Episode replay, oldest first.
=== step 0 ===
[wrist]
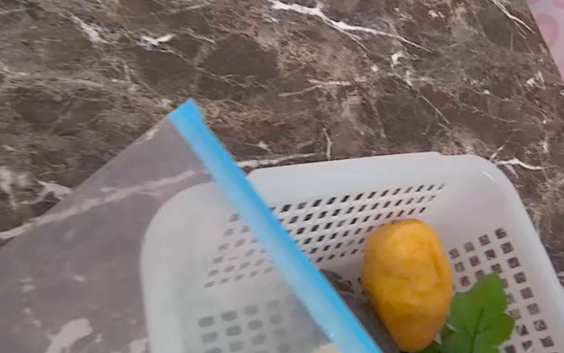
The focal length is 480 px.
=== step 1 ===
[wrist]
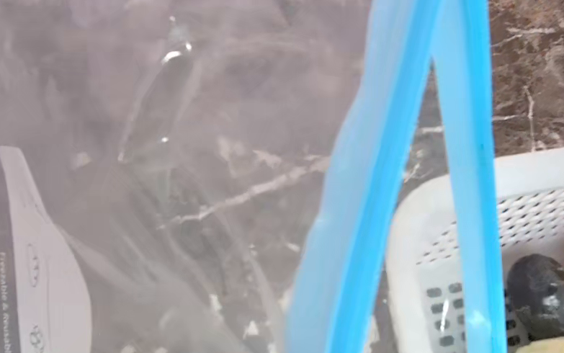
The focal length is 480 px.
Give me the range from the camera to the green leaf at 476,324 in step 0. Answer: 34.4 cm
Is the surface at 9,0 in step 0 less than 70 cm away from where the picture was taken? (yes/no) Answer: Yes
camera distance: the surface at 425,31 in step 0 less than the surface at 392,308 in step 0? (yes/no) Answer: No
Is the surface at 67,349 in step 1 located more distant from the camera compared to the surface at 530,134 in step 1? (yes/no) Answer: No
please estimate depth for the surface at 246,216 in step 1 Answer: 30.9 cm
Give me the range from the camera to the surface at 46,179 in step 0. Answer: 32.7 cm
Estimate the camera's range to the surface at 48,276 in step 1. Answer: 28.4 cm
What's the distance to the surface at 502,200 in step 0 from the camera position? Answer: 33.9 cm
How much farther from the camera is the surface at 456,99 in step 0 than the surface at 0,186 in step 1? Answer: 23.4 cm
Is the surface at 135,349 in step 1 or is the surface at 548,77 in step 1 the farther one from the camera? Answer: The surface at 548,77 in step 1
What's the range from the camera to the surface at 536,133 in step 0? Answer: 55.9 cm
